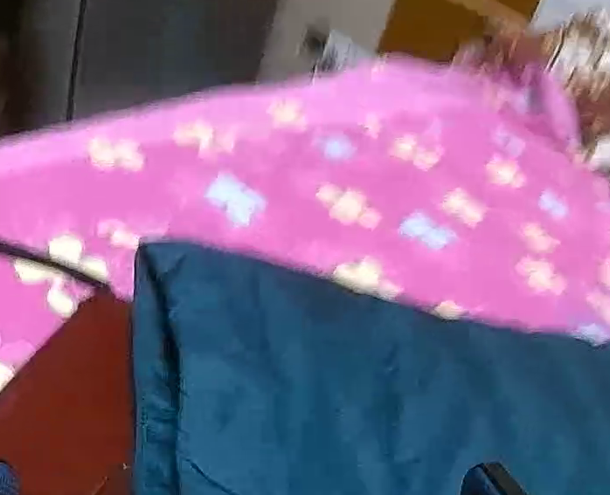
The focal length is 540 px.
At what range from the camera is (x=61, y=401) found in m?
0.16

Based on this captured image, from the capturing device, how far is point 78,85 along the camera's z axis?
1.07m

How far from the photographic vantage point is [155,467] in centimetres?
14.4

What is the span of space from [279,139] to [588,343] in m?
0.25

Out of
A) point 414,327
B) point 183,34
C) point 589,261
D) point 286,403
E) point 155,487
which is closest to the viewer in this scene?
point 155,487

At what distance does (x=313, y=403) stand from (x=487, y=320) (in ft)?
0.48

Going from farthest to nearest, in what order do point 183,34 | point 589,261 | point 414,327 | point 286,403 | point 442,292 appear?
point 183,34 → point 589,261 → point 442,292 → point 414,327 → point 286,403

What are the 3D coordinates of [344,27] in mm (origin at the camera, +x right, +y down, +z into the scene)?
(121, -612, 1410)

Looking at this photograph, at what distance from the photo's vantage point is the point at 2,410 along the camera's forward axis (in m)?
0.15

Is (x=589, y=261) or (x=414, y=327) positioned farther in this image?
(x=589, y=261)

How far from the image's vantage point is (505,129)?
22.14 inches

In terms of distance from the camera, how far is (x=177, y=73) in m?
1.32

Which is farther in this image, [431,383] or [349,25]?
[349,25]

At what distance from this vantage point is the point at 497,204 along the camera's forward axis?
1.413ft

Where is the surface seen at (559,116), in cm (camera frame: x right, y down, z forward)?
(39.9, -21.4, 76.3)

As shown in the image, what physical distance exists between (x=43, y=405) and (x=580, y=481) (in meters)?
0.22

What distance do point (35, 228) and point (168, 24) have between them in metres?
1.08

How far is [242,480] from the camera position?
14.7 cm

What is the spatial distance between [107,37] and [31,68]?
7.13 inches

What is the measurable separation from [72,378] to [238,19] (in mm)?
1376

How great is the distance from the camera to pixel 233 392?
0.17 m

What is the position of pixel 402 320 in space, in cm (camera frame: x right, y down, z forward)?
(4.3, 3.1, 23.4)

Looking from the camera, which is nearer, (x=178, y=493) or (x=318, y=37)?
(x=178, y=493)
